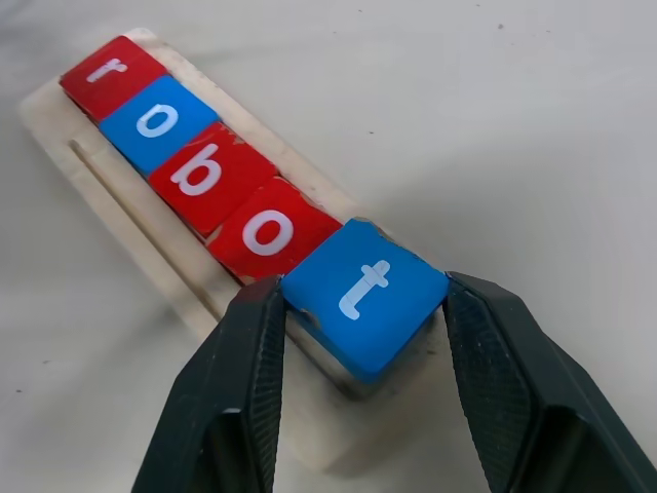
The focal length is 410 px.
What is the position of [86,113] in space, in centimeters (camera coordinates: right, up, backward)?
(-8.9, 5.0, -15.0)

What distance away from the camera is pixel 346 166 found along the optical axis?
5.31 inches

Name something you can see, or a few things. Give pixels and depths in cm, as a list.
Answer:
- pale wooden tray [62,133]: 14.8 cm

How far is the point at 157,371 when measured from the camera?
0.113 m

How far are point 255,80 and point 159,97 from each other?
35mm

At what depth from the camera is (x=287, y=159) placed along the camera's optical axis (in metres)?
0.135

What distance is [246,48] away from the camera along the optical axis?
16.0 centimetres

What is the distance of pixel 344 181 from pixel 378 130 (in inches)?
0.94

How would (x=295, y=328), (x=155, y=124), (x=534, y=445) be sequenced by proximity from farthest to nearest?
(x=155, y=124), (x=295, y=328), (x=534, y=445)

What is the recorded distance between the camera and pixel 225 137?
0.135 metres

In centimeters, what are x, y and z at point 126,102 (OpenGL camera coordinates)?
(-7.1, 5.3, -14.6)

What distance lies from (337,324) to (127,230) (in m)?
0.079

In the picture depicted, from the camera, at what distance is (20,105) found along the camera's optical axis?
159mm

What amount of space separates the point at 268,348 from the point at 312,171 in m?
0.071

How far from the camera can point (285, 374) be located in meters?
0.107

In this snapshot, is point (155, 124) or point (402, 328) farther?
point (155, 124)

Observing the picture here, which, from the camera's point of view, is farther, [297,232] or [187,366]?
[297,232]

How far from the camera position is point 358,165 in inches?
5.30
